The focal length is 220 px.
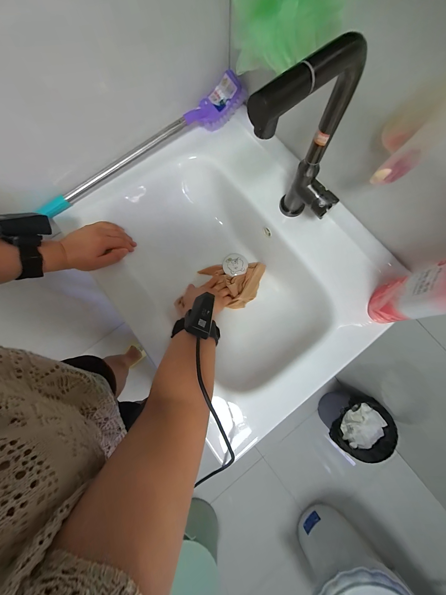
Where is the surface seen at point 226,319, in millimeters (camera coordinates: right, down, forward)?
(8, 56, 554)

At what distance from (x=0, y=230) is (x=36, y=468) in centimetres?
32.6

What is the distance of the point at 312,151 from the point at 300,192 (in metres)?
0.07

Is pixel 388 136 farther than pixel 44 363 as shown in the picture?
Yes

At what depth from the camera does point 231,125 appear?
50.2cm

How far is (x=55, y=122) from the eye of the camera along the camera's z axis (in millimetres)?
407

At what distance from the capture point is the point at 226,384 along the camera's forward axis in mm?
427

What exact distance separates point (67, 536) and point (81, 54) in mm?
620

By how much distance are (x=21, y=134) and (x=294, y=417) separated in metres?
1.62

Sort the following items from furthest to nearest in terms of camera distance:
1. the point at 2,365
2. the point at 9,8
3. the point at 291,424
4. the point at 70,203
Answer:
1. the point at 291,424
2. the point at 70,203
3. the point at 9,8
4. the point at 2,365

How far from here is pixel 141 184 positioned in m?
0.49

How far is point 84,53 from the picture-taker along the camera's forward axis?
1.206 ft

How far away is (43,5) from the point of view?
29.5cm

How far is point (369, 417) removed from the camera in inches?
43.12

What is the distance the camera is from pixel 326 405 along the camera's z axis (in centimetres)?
123.6

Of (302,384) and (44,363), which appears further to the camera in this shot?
(302,384)

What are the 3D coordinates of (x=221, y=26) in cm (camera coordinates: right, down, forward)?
(-0.4, -49.1, 39.5)

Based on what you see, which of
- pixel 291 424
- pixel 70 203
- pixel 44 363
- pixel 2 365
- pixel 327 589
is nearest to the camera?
pixel 2 365

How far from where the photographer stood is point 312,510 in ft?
4.28

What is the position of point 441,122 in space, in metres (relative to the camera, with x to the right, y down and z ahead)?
(0.227, -0.182, 0.226)

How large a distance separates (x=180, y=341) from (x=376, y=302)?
358 mm

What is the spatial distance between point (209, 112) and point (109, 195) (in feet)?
0.91

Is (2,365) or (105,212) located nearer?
(2,365)
